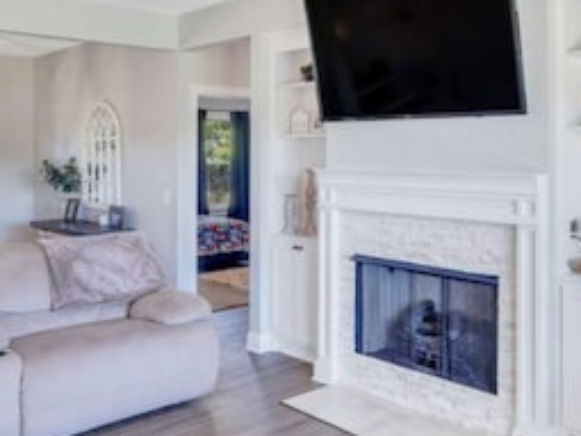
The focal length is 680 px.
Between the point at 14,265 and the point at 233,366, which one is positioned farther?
the point at 233,366

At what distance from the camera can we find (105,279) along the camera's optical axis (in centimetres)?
421

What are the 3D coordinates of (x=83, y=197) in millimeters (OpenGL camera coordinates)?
(-2270, 263, -7589)

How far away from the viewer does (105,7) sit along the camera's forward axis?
5074 mm

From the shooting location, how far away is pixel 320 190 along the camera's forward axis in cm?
435

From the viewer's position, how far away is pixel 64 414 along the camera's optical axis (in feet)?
11.7

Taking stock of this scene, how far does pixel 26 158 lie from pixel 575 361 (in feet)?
23.1

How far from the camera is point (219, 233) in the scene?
8316 millimetres

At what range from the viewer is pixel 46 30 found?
4.82 meters

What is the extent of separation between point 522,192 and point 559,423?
3.71 ft

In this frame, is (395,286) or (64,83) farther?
(64,83)

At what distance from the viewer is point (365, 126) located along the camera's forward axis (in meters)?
4.11

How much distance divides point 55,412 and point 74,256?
98 cm

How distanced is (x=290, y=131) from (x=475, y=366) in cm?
210

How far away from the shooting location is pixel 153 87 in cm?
601

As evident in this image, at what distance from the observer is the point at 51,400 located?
138 inches

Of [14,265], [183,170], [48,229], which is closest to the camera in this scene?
[14,265]

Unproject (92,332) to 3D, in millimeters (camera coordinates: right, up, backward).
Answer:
(-1075, -599, -3858)

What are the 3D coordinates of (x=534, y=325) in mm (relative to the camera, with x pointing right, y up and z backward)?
(1192, -506, -3323)

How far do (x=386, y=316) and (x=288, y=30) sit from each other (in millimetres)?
2017

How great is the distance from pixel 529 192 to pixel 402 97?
2.94 ft

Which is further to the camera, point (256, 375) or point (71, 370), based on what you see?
point (256, 375)

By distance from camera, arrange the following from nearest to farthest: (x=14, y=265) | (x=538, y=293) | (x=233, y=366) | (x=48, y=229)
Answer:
(x=538, y=293)
(x=14, y=265)
(x=233, y=366)
(x=48, y=229)
